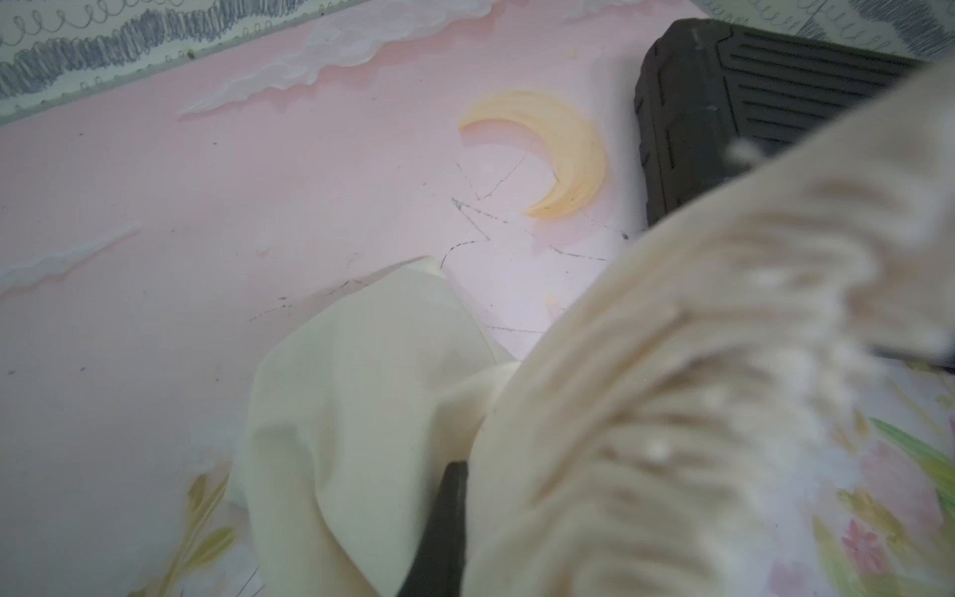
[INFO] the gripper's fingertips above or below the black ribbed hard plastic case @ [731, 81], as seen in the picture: Below.
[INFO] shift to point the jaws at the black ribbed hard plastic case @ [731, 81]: Right by 0.214 meters, up by 0.107 meters.
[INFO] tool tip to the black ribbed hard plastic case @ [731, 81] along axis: 0.255 meters.
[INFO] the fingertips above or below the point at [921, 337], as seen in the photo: Below.
